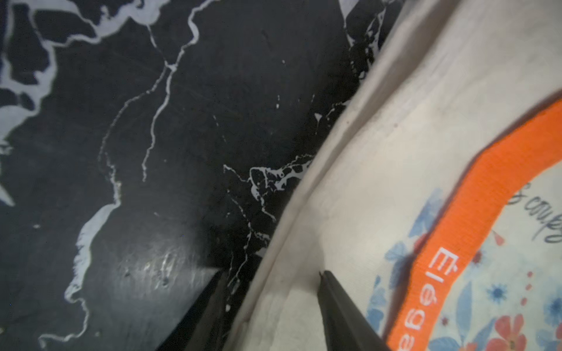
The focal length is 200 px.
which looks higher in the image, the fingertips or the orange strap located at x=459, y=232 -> the orange strap located at x=459, y=232
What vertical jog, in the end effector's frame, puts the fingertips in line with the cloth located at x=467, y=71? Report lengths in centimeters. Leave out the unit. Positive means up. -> 8.6
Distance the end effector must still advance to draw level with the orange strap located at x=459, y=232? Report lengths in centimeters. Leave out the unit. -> 2.2
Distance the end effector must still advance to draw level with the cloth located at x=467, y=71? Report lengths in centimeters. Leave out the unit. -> 3.0
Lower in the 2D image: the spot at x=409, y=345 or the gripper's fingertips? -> the spot at x=409, y=345
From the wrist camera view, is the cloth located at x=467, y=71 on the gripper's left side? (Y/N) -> N
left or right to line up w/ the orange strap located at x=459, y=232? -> right
